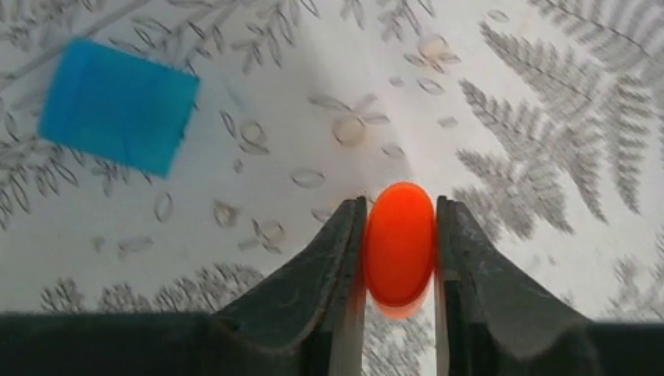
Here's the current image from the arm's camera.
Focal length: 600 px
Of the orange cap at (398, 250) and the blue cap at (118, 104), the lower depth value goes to the orange cap.
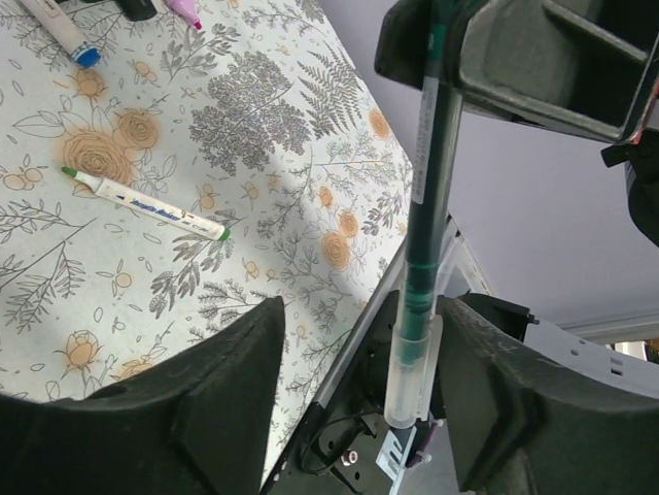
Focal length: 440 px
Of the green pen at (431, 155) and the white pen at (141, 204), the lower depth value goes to the green pen.
